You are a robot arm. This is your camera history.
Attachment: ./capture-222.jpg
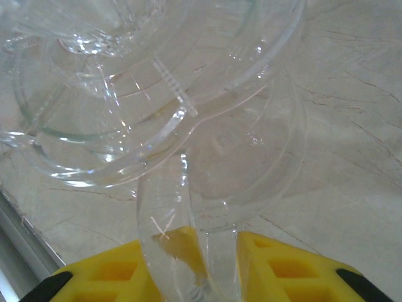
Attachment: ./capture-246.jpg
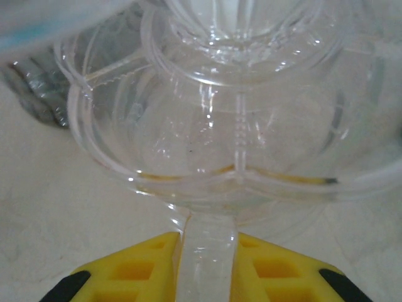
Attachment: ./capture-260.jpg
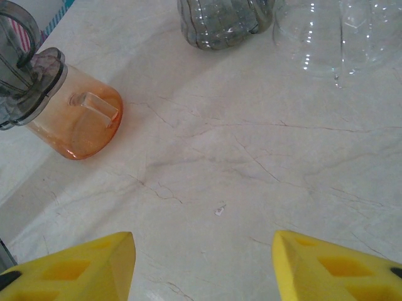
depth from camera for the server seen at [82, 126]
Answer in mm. 255
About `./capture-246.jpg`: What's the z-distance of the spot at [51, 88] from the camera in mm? 141
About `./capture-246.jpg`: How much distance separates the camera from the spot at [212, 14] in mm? 189
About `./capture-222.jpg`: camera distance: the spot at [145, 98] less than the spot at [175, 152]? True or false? false
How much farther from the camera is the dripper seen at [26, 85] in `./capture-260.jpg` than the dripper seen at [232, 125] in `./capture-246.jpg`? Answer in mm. 72
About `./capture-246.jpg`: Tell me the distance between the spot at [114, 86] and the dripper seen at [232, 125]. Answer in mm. 94
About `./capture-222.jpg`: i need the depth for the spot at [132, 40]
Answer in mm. 213
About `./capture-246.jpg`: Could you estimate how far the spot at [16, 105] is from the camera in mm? 205
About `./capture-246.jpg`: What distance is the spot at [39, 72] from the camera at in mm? 132
